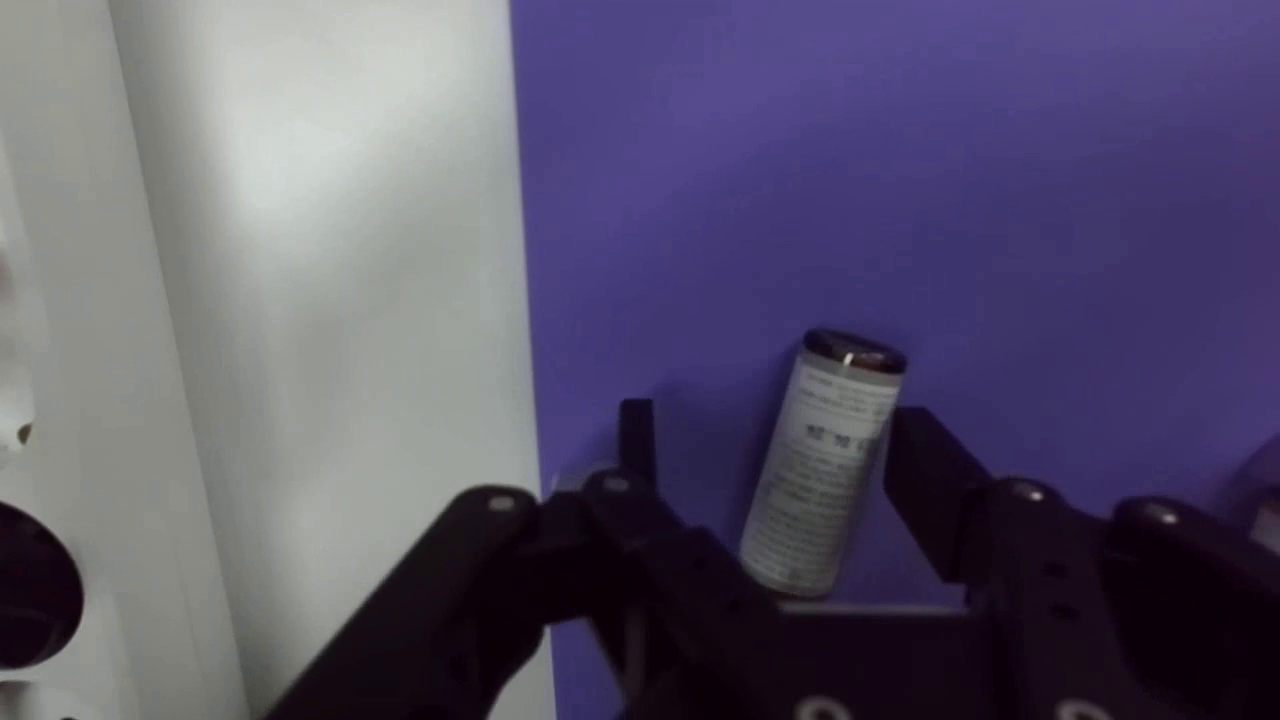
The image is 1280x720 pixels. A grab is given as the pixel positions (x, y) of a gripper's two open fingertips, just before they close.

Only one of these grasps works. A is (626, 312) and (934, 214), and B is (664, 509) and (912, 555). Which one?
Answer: B

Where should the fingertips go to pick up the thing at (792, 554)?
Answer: [[726, 438], [900, 476]]

